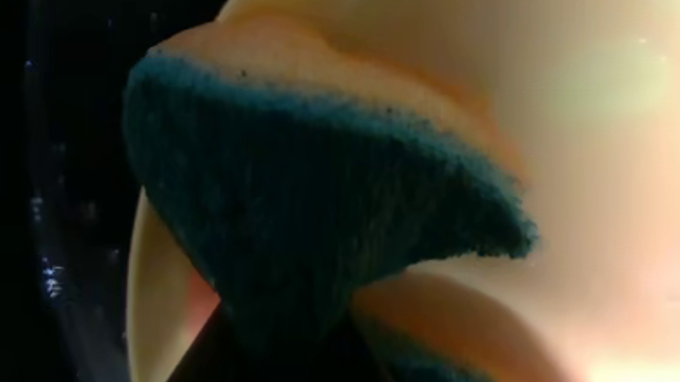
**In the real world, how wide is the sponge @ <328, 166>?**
0.051 m

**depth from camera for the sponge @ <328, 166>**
0.081 m

